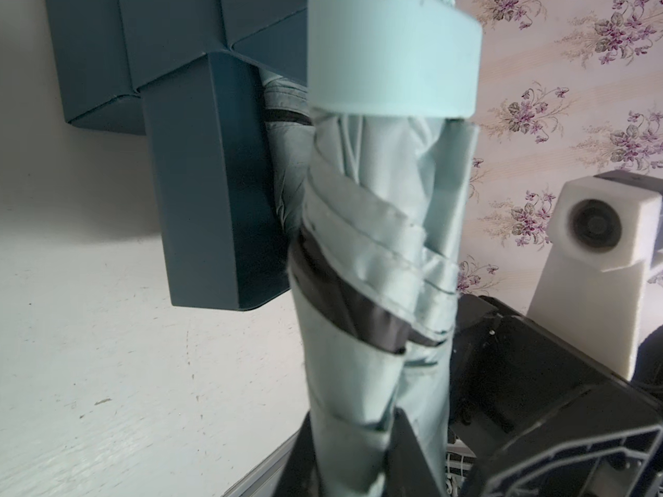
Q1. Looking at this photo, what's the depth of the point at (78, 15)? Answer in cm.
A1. 21.8 cm

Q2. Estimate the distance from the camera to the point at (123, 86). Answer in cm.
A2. 20.8 cm

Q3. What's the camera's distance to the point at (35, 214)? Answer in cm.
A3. 24.1 cm

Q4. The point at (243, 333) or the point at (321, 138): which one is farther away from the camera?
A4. the point at (243, 333)

